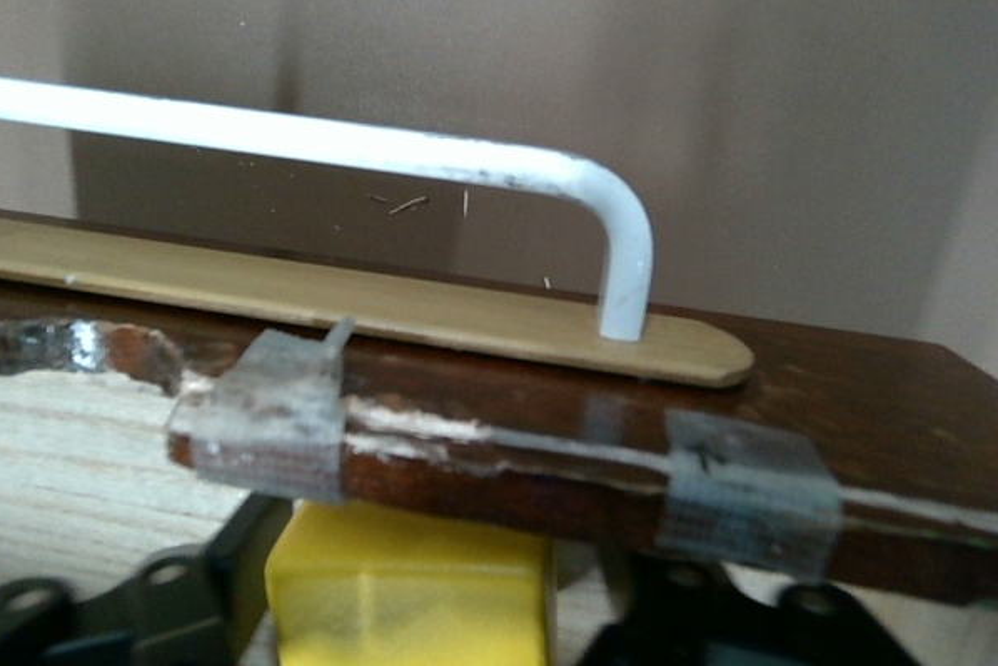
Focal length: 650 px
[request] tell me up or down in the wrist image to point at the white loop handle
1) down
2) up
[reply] 2
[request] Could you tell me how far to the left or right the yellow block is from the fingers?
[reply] Left 0.3 cm.
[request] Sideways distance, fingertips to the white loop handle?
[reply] Left 1.0 cm.
